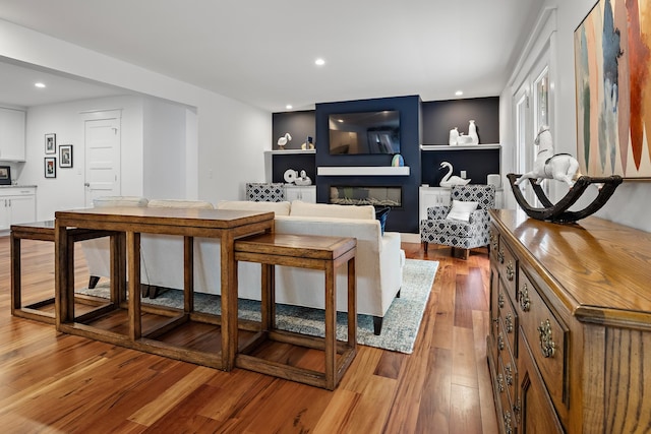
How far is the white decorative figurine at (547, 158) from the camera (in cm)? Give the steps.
Endpoints: (516, 180), (576, 180)
True size ≈ 25.2 cm
Apparent size = 576 − 516 = 60 px
Focal length ≈ 370 px
Distance from the camera = focal length × true size ÷ apparent size = 370 × 25.2 ÷ 60 = 155.4 cm
